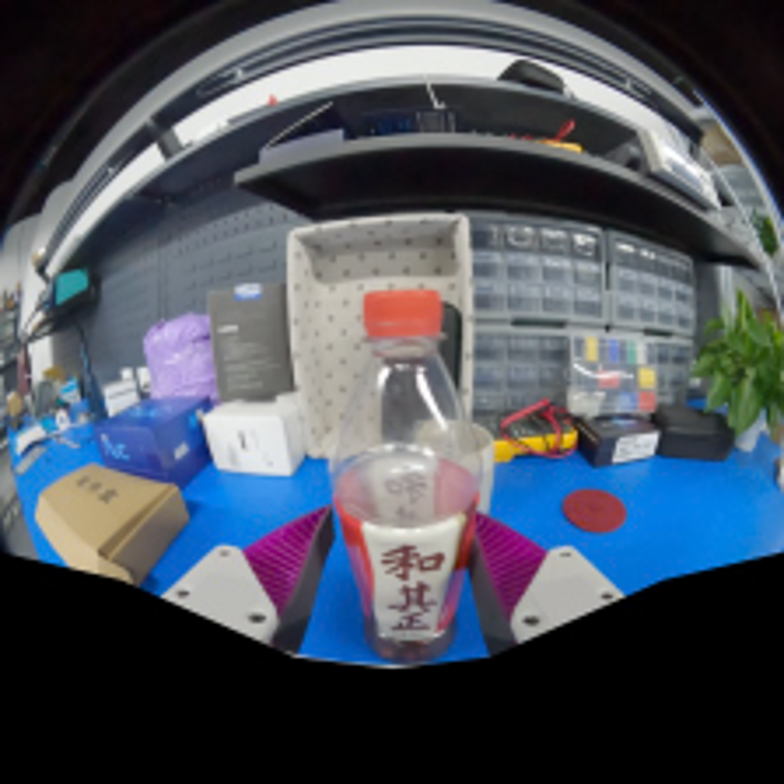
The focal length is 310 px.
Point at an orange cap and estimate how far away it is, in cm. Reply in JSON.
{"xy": [386, 313], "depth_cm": 9.8}
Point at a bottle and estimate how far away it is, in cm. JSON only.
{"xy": [404, 463], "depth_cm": 9.6}
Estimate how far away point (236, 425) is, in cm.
40.0
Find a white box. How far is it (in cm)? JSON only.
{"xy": [264, 439], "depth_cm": 40.3}
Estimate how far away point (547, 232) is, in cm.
40.9
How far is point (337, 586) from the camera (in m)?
0.226
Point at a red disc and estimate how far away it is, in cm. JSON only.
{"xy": [589, 509], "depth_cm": 28.6}
